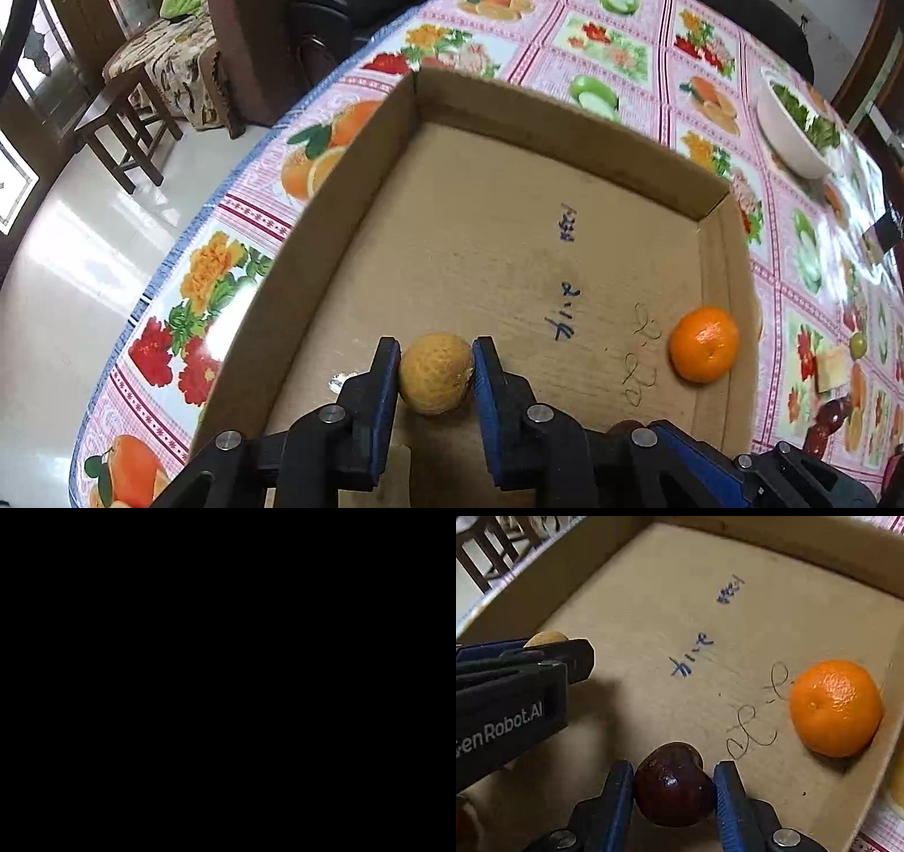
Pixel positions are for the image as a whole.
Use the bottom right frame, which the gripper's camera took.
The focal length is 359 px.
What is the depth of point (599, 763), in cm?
15.5
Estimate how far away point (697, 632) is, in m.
0.183
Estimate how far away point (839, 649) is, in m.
0.158
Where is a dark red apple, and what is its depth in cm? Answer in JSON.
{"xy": [673, 792], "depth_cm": 11.1}
